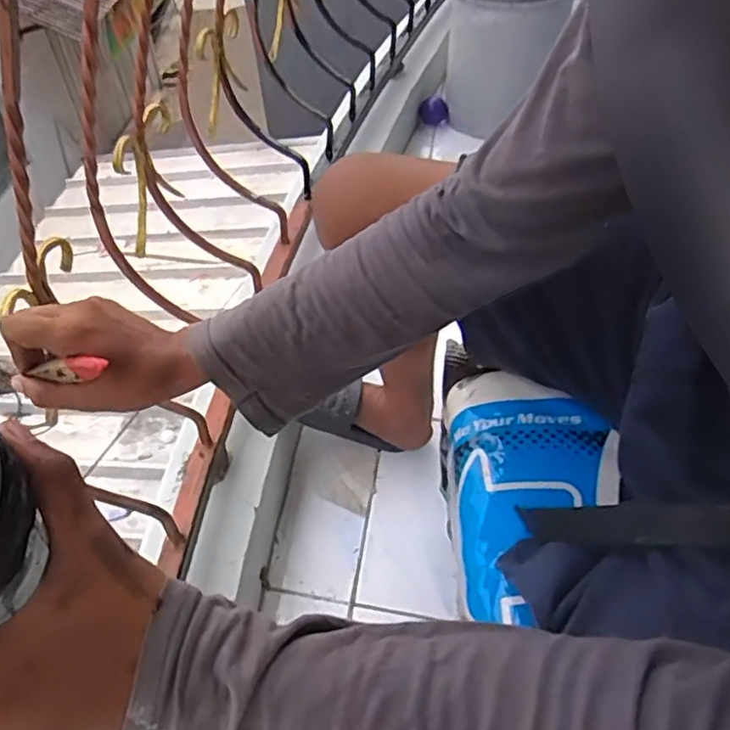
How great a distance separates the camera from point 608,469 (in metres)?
0.558

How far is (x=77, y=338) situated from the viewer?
1.424 feet

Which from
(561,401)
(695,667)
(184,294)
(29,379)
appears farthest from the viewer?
(184,294)

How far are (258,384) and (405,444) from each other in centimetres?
49.3

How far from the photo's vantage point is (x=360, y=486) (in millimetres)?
961

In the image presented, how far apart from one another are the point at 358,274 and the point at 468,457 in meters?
0.230

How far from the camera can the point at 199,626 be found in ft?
0.852

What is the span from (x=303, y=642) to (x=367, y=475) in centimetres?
69.8

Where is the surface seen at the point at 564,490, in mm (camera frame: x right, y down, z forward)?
(166, 105, 567)

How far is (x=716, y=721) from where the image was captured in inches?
10.26

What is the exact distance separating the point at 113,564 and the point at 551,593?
0.270m

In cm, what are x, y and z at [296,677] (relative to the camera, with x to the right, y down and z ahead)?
(-2.8, 12.5, 26.1)

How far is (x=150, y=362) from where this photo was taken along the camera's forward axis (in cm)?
46.1

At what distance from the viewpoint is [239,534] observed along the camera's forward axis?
0.800 metres

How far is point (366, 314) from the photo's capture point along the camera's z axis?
465 millimetres

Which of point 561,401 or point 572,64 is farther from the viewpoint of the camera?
point 561,401

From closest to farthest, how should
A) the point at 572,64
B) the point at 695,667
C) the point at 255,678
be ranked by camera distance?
the point at 255,678
the point at 695,667
the point at 572,64

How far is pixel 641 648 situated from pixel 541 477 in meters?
0.287

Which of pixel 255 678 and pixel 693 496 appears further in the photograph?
pixel 693 496

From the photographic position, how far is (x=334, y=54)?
1408mm

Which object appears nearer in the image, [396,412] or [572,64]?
[572,64]

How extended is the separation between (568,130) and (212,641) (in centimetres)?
30.5

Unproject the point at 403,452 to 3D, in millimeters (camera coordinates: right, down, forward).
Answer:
(55, 129, 966)
